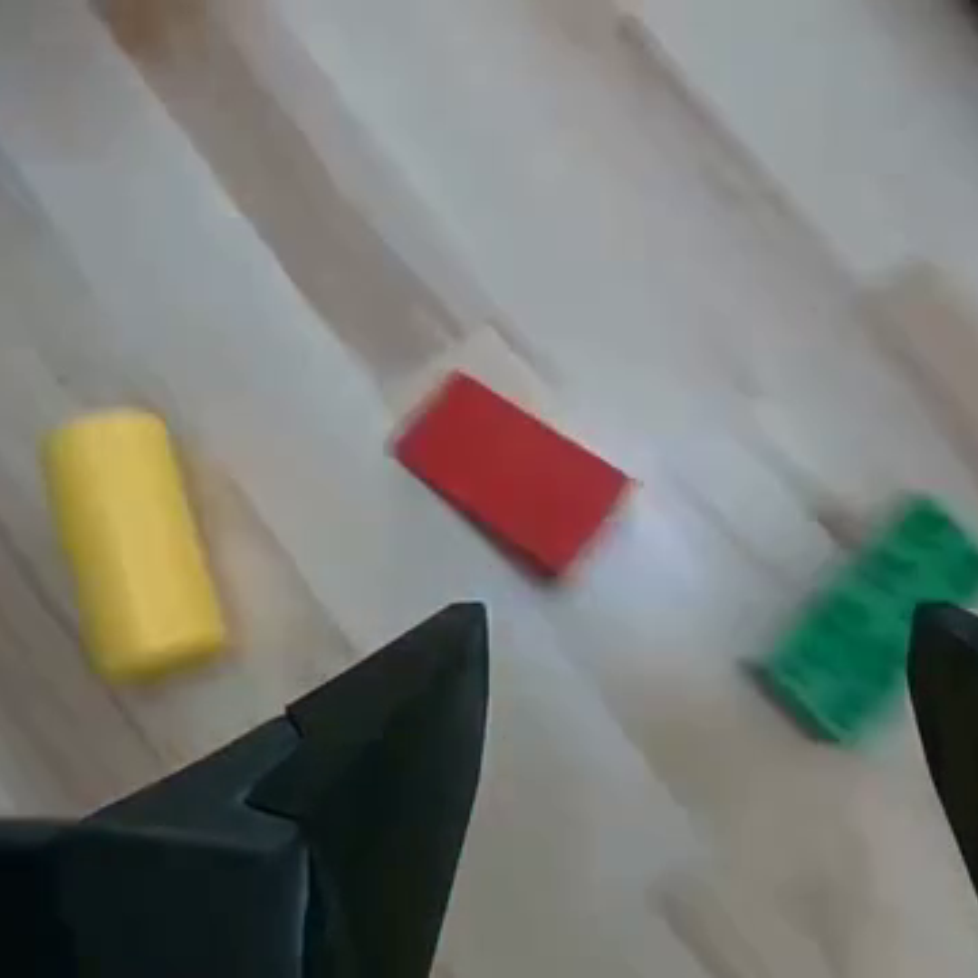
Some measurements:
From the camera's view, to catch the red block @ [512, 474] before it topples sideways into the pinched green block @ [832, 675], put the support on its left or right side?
Right
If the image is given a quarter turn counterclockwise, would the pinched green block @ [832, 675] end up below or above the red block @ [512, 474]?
Above
